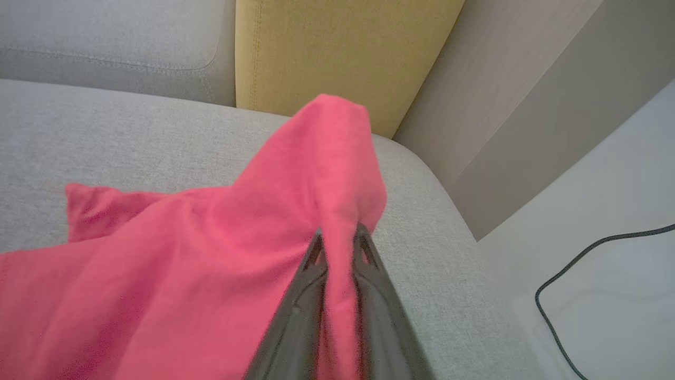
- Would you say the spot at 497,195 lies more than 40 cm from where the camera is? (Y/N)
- Y
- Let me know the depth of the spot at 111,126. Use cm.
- roughly 22.9 cm
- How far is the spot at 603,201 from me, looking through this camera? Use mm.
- roughly 405 mm
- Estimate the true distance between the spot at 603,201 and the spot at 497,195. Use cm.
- roughly 15.4 cm
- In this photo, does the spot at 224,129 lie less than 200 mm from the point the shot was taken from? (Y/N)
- N
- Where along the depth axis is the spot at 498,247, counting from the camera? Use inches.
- roughly 23.1 in
